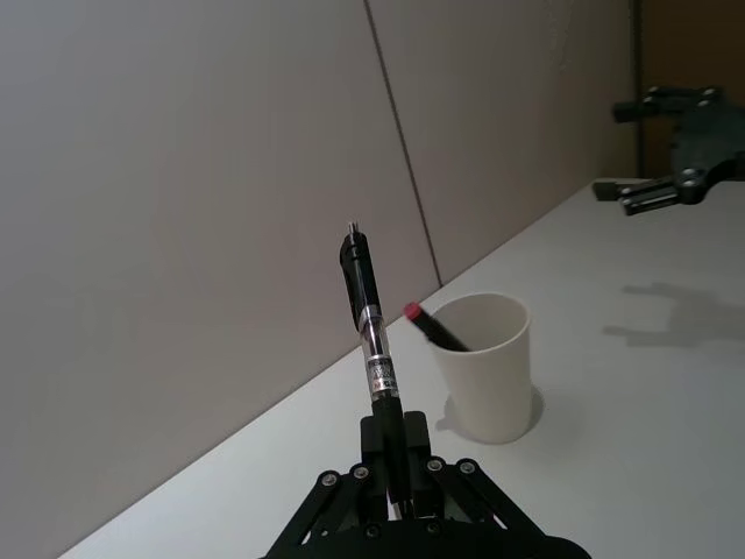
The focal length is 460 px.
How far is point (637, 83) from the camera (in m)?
0.802
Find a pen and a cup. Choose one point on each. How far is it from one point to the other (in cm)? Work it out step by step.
Pen: at (391, 431), depth ≈ 16.5 cm
Cup: at (487, 377), depth ≈ 35.7 cm
Offset across the image ≈ 8.5 cm
Depth offset = 35.7 - 16.5 = 19.2 cm
Distance = √(offset across the image² + depth offset²) = √(8.5² + 19.2²) = 21.0 cm
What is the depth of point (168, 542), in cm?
37.3
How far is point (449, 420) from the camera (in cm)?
41.7
